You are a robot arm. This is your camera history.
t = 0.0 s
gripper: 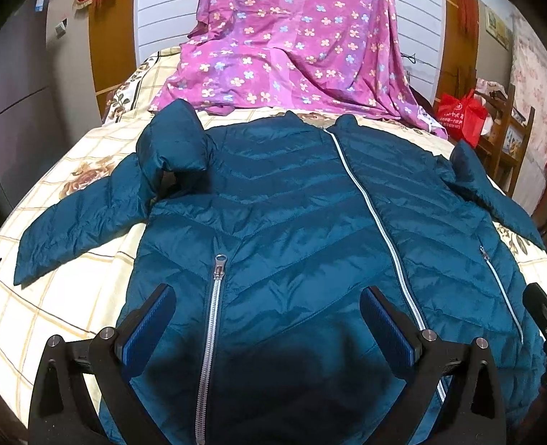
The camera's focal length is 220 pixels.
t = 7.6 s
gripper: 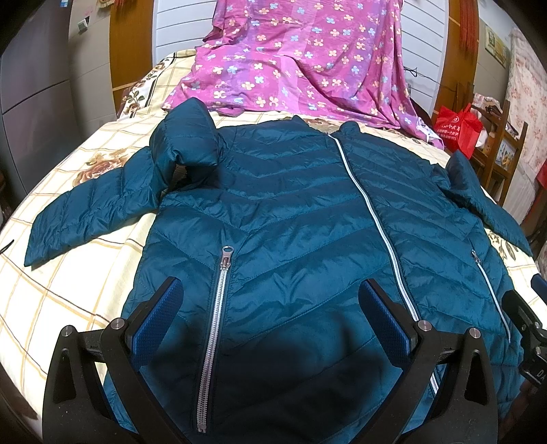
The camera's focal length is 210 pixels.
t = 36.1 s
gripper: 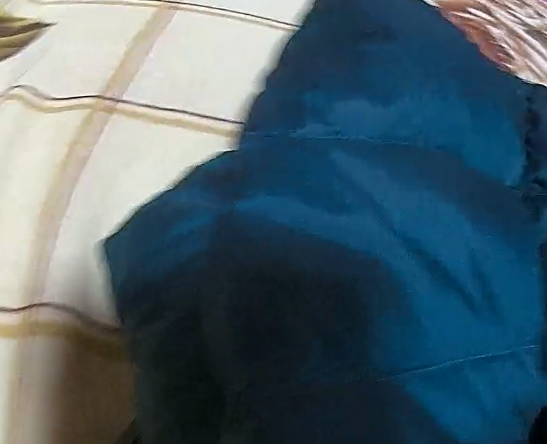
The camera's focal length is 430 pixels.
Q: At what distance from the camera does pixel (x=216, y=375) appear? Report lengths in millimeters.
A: 90 millimetres
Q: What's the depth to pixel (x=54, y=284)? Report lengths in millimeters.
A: 128 millimetres
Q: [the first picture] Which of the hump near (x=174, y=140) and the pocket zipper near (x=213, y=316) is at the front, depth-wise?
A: the pocket zipper
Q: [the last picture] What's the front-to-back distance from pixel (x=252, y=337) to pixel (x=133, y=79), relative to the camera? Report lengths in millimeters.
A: 98 millimetres
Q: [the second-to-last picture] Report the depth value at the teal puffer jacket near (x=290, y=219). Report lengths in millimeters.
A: 233 millimetres
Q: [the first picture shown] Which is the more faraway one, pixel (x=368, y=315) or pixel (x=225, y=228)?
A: pixel (x=225, y=228)
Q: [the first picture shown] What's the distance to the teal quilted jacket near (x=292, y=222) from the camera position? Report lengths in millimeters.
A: 234 millimetres
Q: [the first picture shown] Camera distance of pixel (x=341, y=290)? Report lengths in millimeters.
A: 177 millimetres
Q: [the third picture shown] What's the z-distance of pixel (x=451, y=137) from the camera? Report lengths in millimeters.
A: 128 millimetres
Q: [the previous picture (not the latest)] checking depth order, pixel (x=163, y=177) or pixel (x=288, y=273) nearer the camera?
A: pixel (x=288, y=273)
